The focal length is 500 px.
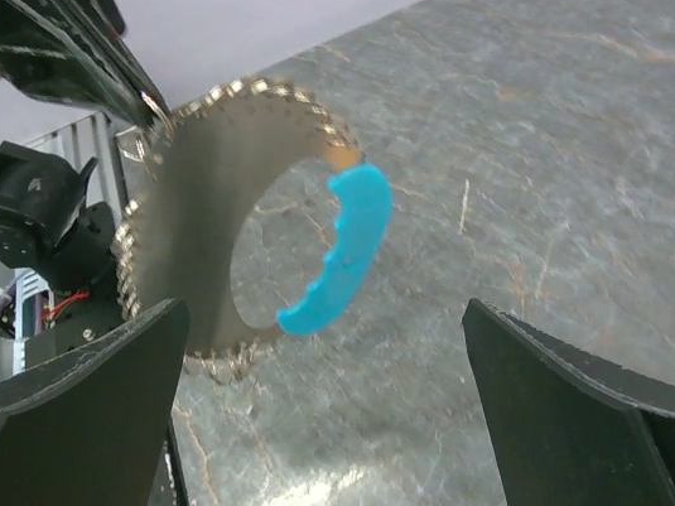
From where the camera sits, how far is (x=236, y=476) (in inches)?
14.05

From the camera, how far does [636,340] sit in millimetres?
355

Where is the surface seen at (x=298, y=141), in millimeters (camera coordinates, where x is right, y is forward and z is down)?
(-17, 216, -49)

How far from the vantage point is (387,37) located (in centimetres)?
66.6

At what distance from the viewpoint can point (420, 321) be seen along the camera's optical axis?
0.400 metres

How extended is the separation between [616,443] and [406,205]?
0.413m

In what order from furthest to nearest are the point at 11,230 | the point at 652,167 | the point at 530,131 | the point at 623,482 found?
the point at 530,131 > the point at 652,167 > the point at 11,230 > the point at 623,482

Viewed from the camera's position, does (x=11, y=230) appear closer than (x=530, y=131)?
Yes

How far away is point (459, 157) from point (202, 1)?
16.74 inches

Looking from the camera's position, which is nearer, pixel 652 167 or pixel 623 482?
pixel 623 482

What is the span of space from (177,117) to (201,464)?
27.9 centimetres

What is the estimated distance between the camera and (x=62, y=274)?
45.7 centimetres

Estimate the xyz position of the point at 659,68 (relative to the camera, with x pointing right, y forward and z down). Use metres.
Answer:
(0.341, 0.518, -0.195)

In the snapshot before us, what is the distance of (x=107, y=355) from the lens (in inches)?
4.01

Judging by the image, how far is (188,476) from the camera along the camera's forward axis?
36.4 cm

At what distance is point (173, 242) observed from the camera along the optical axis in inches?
8.44

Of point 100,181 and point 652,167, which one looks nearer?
point 652,167

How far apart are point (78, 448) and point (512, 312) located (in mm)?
353

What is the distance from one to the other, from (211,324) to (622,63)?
0.528 m

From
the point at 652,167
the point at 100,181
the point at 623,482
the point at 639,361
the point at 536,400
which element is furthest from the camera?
the point at 100,181

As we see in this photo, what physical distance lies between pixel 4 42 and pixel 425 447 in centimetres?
33.0

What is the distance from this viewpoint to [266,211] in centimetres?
51.2

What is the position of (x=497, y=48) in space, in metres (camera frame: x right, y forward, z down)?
(0.196, 0.598, -0.250)
